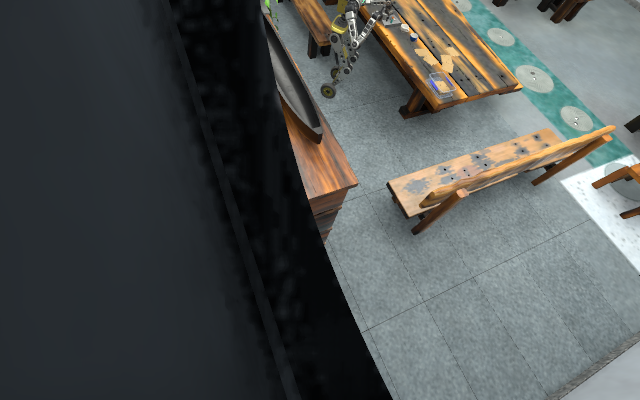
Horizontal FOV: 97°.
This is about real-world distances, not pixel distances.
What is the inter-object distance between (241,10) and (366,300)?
108.44 inches

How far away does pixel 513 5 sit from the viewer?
534.3 cm

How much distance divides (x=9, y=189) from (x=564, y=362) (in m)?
3.666

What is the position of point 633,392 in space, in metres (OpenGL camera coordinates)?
(2.239, -1.375, -2.016)

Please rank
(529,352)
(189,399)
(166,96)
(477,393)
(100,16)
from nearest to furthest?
(189,399) < (100,16) < (166,96) < (477,393) < (529,352)

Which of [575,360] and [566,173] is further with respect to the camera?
[566,173]

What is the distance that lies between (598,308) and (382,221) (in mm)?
2288

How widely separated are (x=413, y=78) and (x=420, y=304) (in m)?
2.292

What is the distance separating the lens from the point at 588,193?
3467 mm

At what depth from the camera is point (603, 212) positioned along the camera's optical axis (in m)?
3.362

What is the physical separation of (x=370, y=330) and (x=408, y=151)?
2.078 meters

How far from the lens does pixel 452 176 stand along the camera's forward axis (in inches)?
111.86

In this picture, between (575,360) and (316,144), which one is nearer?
(316,144)

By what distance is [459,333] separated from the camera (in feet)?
8.345

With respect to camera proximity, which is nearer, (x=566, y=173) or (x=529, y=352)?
(x=529, y=352)

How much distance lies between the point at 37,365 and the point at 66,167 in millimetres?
125

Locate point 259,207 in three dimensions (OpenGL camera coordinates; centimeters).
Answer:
(-1.4, -0.2, -6.6)

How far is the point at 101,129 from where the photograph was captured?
269 millimetres

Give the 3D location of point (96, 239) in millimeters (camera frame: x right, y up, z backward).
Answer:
(-154, -27, -195)

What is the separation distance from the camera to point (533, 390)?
240.6 centimetres

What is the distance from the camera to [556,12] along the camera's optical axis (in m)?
5.140

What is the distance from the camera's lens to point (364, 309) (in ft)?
8.331

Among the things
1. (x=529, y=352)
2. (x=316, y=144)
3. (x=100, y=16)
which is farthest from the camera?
(x=529, y=352)
